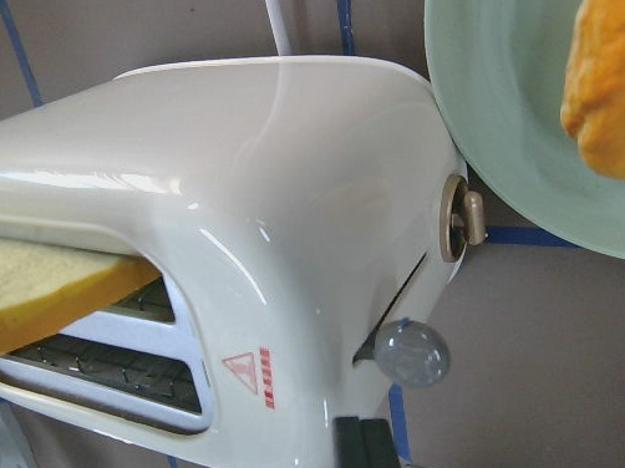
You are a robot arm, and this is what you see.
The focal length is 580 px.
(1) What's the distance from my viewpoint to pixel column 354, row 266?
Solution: Estimated at 17.8 cm.
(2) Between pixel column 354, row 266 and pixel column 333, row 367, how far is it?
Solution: It's about 3.1 cm.
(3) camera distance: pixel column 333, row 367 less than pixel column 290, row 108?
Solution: Yes
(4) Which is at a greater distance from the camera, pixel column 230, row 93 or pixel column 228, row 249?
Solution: Pixel column 230, row 93, I'd say.
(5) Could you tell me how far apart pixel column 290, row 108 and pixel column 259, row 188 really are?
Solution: Looks like 6.1 cm.
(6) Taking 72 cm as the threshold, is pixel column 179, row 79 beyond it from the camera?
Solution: No
